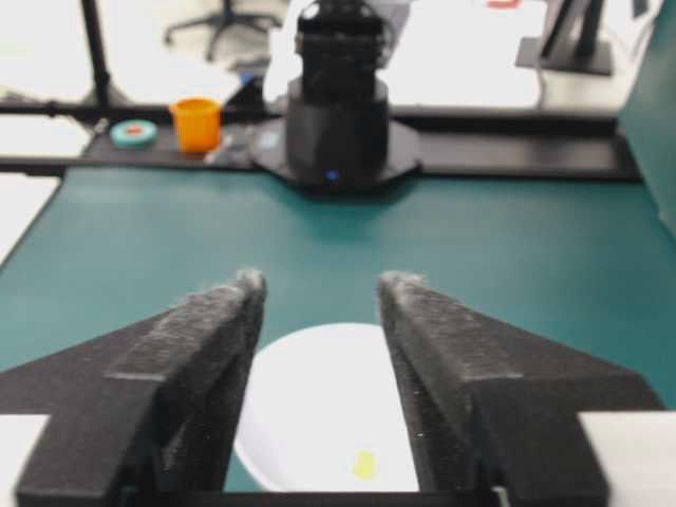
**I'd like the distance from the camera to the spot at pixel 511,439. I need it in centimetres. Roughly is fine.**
9 centimetres from the camera.

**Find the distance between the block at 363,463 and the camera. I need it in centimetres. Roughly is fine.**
About 42 centimetres.

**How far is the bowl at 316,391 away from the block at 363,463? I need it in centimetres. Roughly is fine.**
Close to 7 centimetres.

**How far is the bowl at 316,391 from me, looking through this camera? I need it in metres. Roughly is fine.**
0.48 metres, roughly.

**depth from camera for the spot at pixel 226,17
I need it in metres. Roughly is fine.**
It's 3.05 metres away.

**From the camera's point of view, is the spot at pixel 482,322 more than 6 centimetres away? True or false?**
True.

